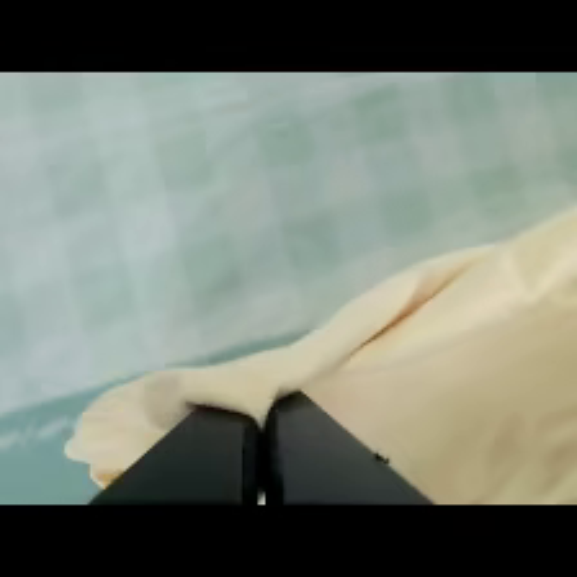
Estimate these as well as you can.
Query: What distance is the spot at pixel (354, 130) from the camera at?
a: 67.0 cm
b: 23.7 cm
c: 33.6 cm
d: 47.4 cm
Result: d
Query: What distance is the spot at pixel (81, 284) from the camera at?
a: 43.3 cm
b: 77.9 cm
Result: a
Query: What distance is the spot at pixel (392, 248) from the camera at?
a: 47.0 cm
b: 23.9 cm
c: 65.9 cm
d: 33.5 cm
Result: a
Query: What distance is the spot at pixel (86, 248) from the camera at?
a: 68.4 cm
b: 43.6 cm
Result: b
